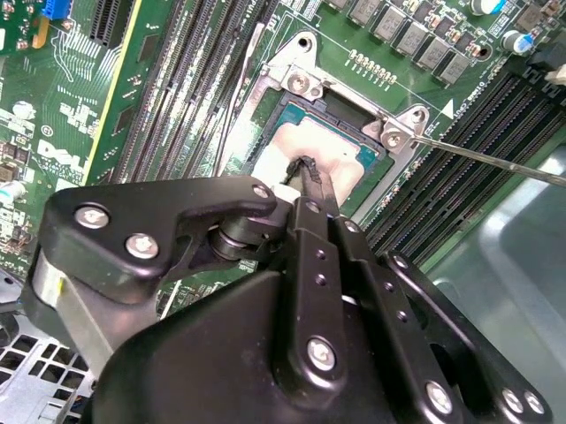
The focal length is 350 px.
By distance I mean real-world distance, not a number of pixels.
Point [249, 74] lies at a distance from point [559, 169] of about 14.3 centimetres.
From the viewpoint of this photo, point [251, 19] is 13.1 centimetres away.
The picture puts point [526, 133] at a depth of 14.9 centimetres.
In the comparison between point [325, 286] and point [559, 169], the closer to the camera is point [325, 286].
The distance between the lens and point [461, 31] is 13.1 centimetres.
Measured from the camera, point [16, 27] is 11.5 centimetres away.
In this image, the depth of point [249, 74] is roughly 14.1 centimetres.
